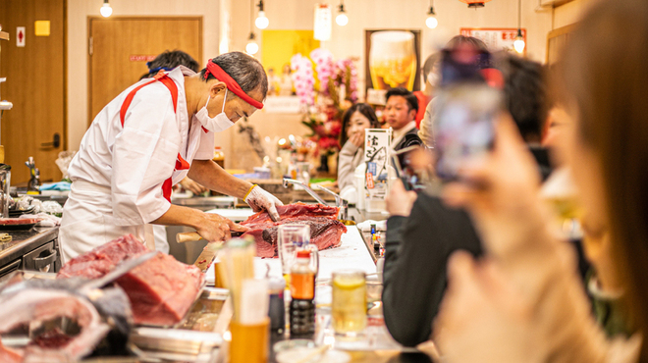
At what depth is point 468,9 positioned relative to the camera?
6508 millimetres

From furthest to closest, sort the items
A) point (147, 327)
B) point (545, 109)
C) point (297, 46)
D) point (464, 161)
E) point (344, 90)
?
1. point (297, 46)
2. point (344, 90)
3. point (147, 327)
4. point (545, 109)
5. point (464, 161)

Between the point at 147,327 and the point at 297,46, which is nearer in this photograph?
the point at 147,327

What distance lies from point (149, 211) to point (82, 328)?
3.49 ft

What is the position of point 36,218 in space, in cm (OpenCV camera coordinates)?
(-159, 20, 281)

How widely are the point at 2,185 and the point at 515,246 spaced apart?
115 inches

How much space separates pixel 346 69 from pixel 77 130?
3380mm

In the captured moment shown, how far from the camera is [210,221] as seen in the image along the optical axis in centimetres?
209

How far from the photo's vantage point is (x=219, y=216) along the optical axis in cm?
216

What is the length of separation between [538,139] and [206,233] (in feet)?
4.66

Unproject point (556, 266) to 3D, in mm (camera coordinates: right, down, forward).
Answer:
(259, 95, 568)

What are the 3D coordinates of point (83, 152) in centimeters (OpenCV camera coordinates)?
(-107, -13, 227)

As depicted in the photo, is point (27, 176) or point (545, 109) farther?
point (27, 176)

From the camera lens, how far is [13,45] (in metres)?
6.05

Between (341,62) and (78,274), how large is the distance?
14.6 feet

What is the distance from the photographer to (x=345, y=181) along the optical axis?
4207 millimetres

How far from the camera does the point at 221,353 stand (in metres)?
1.07

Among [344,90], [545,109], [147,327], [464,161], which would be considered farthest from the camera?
[344,90]

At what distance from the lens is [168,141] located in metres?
2.07

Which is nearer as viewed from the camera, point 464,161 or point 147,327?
point 464,161

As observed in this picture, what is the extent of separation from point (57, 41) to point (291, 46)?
2793mm

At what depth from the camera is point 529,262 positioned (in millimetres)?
562

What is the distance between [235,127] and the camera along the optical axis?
21.3 ft
